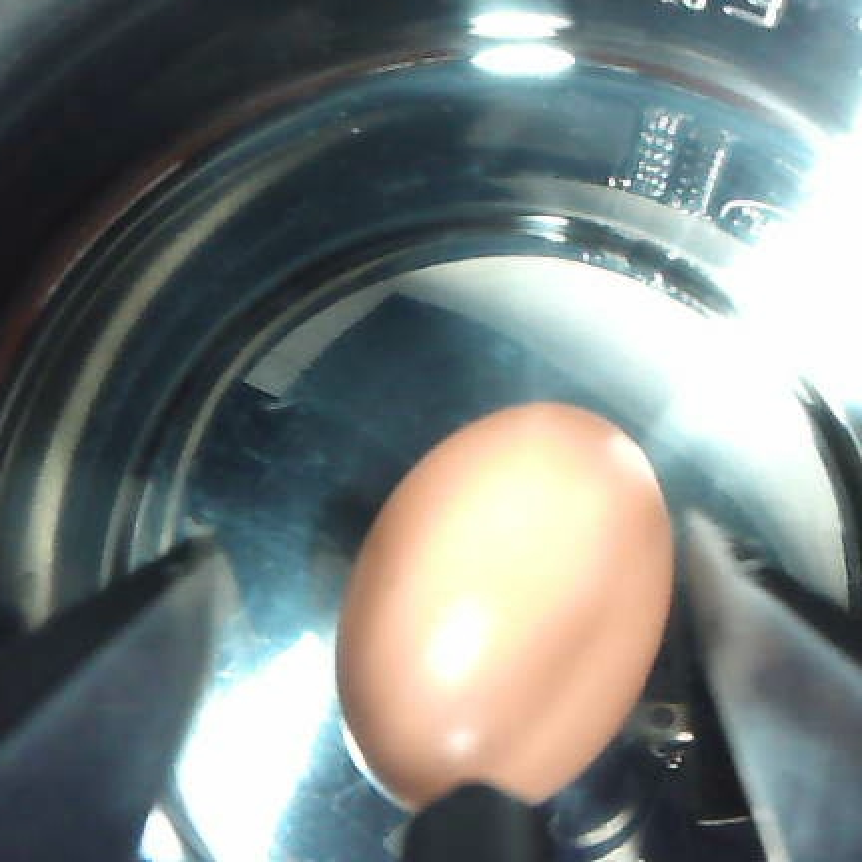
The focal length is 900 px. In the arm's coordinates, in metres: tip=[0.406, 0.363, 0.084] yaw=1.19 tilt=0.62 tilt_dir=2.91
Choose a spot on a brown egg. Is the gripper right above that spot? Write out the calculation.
Brown egg: at (509, 601)
Going straight down, the gripper lands at: (462, 554)
Offset right in the picture ~ 0.008 m
Offset up in the picture ~ -0.006 m
Picture right, in the arm's axes = (cos(yaw), sin(yaw)) = (cos(1.19), sin(1.19)) = (0.372, 0.928)
Picture up, in the arm's axes = (-sin(yaw), cos(yaw)) = (-0.928, 0.372)
Move = offset right * picture right + offset up * picture up = 0.008 * (0.372, 0.928) + (-0.006) * (-0.928, 0.372) = (0.009, 0.005) m
Goal = tip + move = (0.406, 0.363) + (0.009, 0.005) = (0.415, 0.368) m
Length of the move = sqrt(0.009**2 + 0.005**2) = 0.010 m
Lined up (within 0.02 m)? 0.010 < 0.02, so yes
